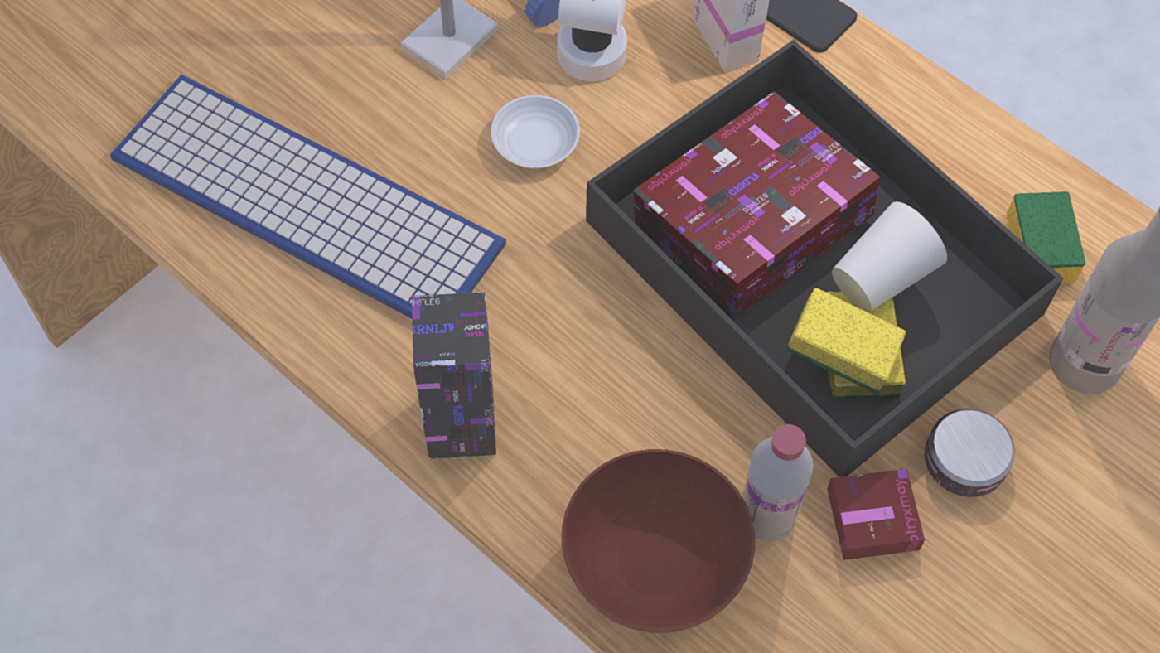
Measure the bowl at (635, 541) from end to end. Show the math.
True span ~ 18.3 cm
Opposite edges: (561, 541), (754, 541)
Span in pixels = 754 - 561 = 193 px
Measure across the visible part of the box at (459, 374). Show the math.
True span ~ 7.0 cm
Opposite edges: (415, 377), (492, 373)
Span in pixels = sqrt((492 - 415)**2 + (377 - 373)**2) = 77 px
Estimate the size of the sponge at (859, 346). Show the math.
True span ~ 10.3 cm
Opposite edges: (799, 318), (893, 363)
Span in pixels = sqrt((893 - 799)**2 + (363 - 318)**2) = 104 px
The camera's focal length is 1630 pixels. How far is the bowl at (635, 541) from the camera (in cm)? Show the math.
Distance = focal length * true span / span in pixels = 1630 * 18.3 / 193 = 154.6 cm
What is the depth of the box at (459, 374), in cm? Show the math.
Distance = focal length * true span / span in pixels = 1630 * 7.0 / 77 = 148.2 cm
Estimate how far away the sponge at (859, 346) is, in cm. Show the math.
Distance = focal length * true span / span in pixels = 1630 * 10.3 / 104 = 161.4 cm
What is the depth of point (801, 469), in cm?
148.3
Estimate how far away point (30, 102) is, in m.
1.85
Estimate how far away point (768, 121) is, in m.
1.76
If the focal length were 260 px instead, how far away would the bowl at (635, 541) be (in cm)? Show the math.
Distance = focal length * true span / span in pixels = 260 * 18.3 / 193 = 24.7 cm
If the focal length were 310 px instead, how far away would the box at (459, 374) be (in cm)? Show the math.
Distance = focal length * true span / span in pixels = 310 * 7.0 / 77 = 28.2 cm
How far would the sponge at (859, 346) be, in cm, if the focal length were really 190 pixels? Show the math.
Distance = focal length * true span / span in pixels = 190 * 10.3 / 104 = 18.8 cm
